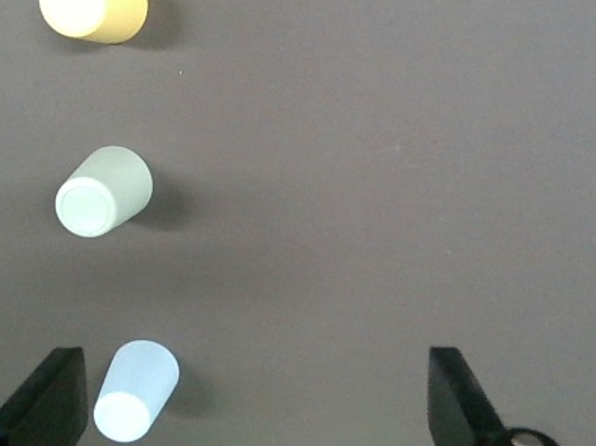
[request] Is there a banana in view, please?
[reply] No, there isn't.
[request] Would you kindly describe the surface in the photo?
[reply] It is a plain, flat, grey surface.
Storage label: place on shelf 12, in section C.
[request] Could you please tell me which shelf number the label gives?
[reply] The label gives shelf 12.
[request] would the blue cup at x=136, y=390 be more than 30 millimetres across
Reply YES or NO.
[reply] YES
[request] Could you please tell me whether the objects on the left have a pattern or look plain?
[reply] They look plain, with no printed pattern on them.
